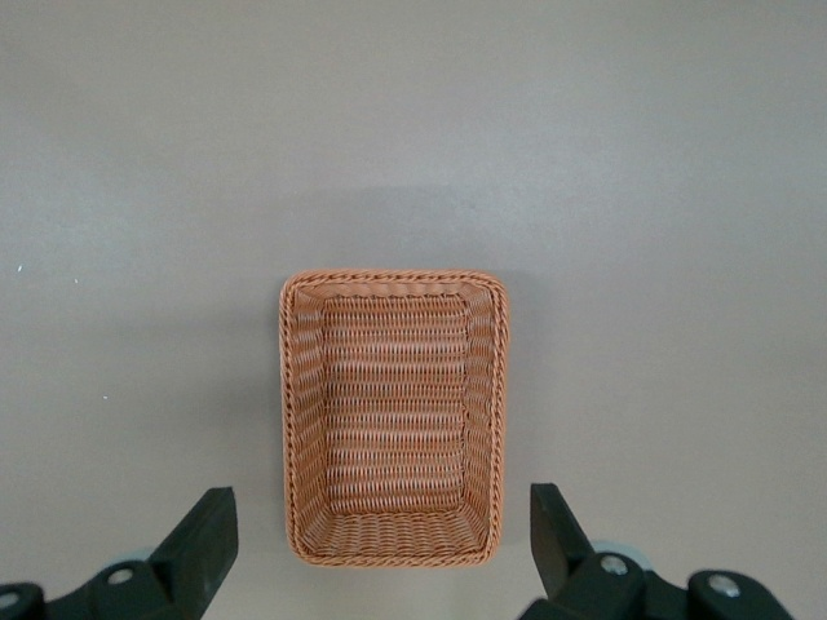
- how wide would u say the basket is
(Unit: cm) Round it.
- My estimate is 24 centimetres.
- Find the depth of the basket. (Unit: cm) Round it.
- Estimated at 59 centimetres.
